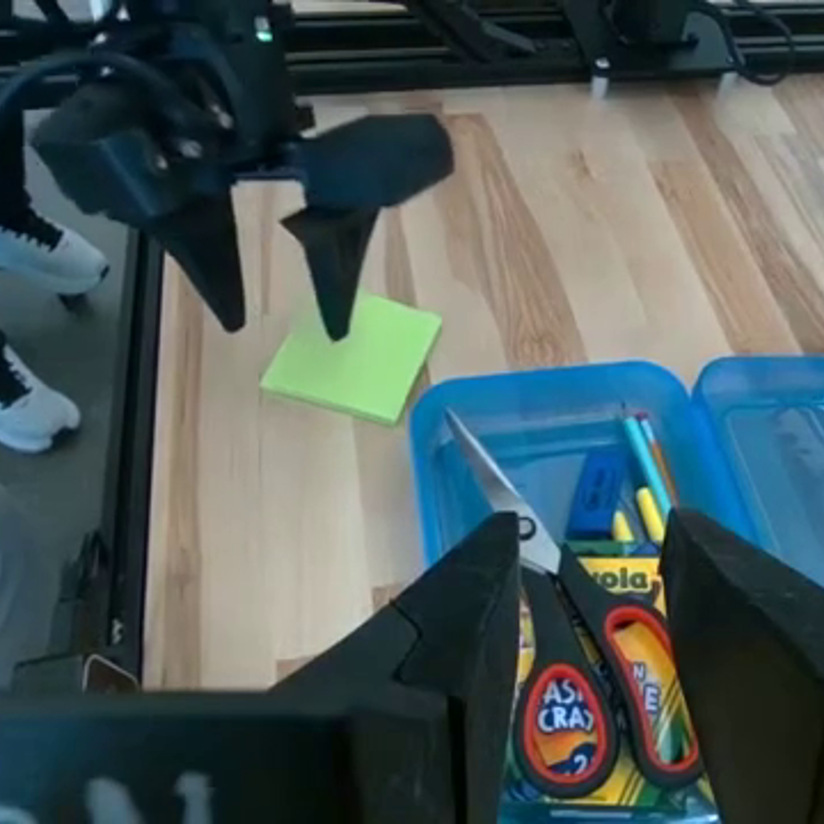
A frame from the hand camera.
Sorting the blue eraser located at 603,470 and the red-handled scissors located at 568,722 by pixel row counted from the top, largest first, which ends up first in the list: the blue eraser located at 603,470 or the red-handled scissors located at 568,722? the red-handled scissors
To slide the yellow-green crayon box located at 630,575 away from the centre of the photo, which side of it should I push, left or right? left
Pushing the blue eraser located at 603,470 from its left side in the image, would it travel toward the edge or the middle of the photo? the edge
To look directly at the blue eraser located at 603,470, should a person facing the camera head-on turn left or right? left
